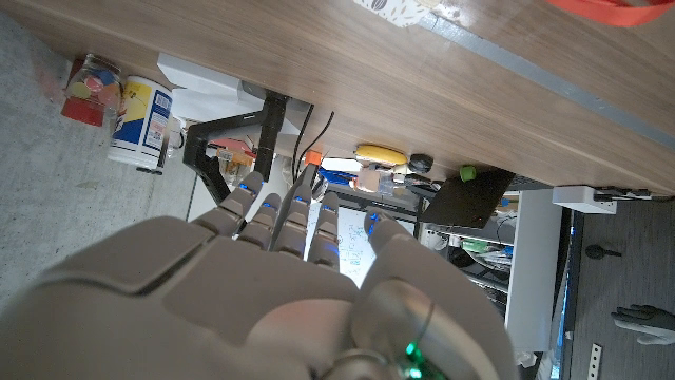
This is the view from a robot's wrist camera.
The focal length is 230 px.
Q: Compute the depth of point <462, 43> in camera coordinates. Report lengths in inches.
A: 10.5
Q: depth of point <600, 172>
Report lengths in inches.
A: 21.1
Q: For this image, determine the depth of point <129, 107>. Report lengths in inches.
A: 24.1
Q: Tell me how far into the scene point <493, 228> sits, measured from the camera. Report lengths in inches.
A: 74.9
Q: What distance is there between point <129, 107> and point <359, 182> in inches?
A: 32.9
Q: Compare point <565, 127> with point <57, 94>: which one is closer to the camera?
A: point <565, 127>
